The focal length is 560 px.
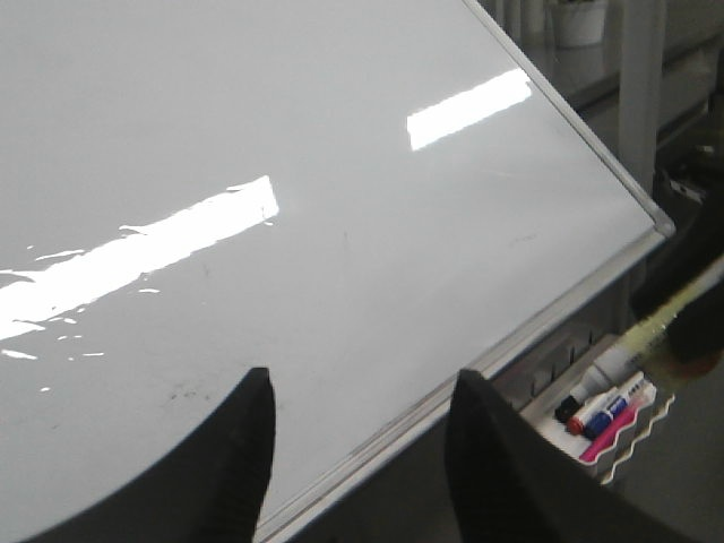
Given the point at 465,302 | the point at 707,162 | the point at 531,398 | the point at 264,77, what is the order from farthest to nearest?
the point at 531,398 > the point at 264,77 > the point at 465,302 > the point at 707,162

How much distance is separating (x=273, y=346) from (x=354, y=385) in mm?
61

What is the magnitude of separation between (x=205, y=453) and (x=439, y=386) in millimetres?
341

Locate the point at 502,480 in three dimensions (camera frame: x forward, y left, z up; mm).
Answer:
(82, -21, -34)

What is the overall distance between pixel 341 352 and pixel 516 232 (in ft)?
0.713

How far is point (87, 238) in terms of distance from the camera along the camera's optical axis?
357 millimetres

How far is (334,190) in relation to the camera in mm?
452

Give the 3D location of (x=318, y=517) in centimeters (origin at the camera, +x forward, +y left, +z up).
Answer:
(32.8, 2.6, -15.7)

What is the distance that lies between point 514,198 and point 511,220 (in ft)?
0.090

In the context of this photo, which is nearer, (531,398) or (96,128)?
(96,128)

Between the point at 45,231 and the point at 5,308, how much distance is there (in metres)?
0.054

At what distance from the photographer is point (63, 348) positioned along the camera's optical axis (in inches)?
12.66

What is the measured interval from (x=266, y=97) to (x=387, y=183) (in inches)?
4.92

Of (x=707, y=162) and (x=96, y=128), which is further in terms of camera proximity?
(x=96, y=128)

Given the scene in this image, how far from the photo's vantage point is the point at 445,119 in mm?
550

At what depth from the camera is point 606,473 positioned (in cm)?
54.7

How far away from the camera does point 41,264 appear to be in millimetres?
339

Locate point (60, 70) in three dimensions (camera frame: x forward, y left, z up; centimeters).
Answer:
(40.6, 21.8, 12.9)

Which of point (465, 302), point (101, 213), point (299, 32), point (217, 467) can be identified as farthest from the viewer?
point (299, 32)

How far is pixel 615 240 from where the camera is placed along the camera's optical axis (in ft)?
1.840

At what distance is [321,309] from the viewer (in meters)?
0.396

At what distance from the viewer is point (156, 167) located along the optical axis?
39.9cm

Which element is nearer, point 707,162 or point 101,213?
point 707,162
